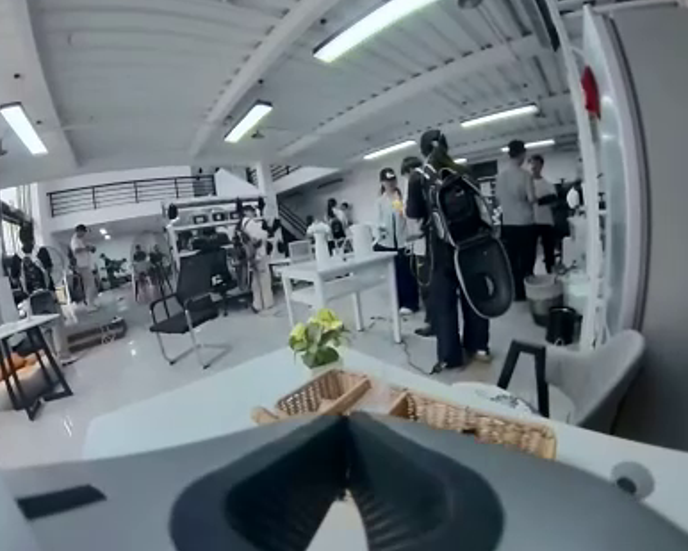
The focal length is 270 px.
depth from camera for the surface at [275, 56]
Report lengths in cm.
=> 207.1
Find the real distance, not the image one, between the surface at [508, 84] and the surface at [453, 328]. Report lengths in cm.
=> 385.5
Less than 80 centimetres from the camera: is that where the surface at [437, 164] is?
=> no
